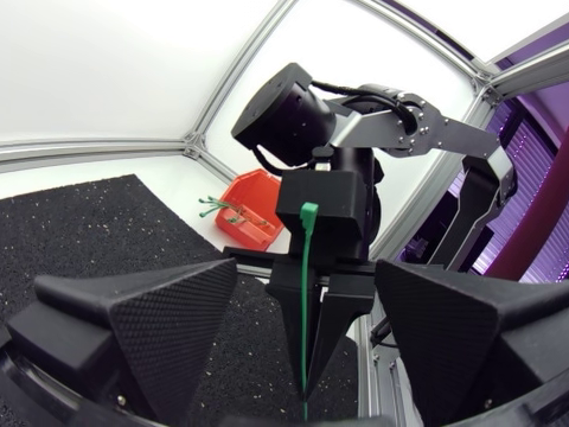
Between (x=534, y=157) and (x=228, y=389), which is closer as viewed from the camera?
(x=228, y=389)

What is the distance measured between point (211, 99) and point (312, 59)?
35.2 cm

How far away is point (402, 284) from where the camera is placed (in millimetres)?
87

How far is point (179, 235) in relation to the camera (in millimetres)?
467

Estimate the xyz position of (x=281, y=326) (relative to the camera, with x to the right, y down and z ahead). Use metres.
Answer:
(-0.007, 0.190, 0.423)

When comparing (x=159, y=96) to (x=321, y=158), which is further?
(x=159, y=96)

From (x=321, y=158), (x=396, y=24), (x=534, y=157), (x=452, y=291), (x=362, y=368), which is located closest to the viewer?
(x=452, y=291)

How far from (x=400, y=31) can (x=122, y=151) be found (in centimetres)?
88.3

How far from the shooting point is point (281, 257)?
0.186 meters

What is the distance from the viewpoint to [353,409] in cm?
32.0

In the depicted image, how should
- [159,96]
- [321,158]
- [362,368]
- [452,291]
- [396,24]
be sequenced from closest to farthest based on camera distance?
[452,291]
[321,158]
[362,368]
[159,96]
[396,24]

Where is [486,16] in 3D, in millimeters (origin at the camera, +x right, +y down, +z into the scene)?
(485, -474, 377)

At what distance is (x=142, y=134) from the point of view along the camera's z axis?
0.646 m

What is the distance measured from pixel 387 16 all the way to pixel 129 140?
0.842 m

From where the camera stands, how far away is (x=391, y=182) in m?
0.780

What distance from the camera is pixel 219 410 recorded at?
231 millimetres

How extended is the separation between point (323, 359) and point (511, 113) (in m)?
3.066

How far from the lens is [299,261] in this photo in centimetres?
17.9

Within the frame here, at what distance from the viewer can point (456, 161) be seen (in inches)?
27.10

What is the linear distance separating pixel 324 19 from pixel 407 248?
4.072 ft

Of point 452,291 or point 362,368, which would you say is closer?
point 452,291

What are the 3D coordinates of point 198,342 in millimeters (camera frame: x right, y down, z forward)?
(-31, 45, 83)

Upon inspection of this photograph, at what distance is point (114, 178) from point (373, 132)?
1.614 ft
